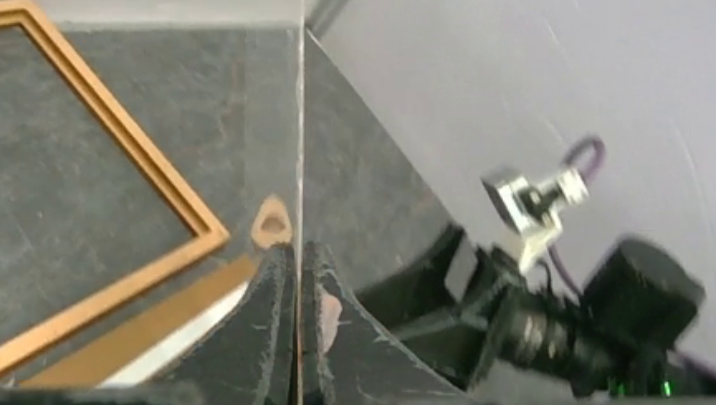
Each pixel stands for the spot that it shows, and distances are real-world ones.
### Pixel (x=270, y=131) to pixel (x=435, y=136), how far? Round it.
They're about 0.26 m apart.

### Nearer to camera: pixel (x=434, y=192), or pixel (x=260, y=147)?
I'd say pixel (x=260, y=147).

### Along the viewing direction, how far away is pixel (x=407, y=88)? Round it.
I'd say 1.00 m.

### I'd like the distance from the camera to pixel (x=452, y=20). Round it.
0.94 m or so.

